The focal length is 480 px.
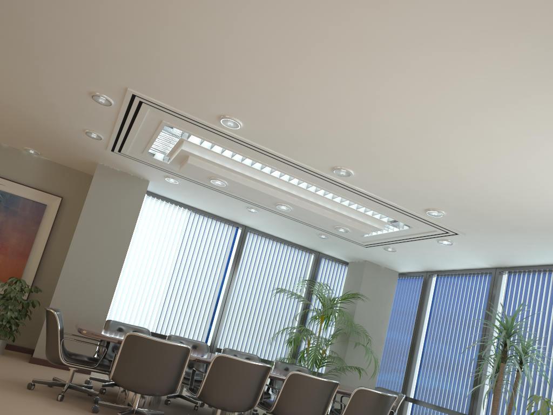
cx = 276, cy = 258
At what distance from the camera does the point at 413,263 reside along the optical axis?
27.7ft

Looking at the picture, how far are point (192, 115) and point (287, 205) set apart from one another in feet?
6.32

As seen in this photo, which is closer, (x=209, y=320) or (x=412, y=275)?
(x=209, y=320)

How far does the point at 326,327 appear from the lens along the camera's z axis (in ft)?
29.7

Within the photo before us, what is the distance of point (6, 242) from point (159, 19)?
5432mm

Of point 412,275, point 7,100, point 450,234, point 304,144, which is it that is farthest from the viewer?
point 412,275

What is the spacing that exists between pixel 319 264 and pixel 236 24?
670 cm

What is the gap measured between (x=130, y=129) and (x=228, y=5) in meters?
2.82

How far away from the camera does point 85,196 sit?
7.93m

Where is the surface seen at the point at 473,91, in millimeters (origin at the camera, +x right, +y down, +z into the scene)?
(1352, -1141, 3262)

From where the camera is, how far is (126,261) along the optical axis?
7.96 metres

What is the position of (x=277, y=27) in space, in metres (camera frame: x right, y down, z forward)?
(0.01, -1.51, 3.12)

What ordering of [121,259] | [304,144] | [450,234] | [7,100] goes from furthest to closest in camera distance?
1. [121,259]
2. [450,234]
3. [7,100]
4. [304,144]

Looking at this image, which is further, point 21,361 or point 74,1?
point 21,361

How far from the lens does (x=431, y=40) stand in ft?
9.45

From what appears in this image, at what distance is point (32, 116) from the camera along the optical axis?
5.94m

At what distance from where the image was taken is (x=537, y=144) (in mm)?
3704

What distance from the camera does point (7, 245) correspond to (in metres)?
7.37

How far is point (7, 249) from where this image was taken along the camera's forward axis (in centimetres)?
737

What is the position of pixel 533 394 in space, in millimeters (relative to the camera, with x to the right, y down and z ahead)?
(3436, 1819, 6373)

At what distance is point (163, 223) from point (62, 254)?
170cm

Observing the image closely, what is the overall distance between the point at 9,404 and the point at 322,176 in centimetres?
383

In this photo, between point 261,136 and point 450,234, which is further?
point 450,234
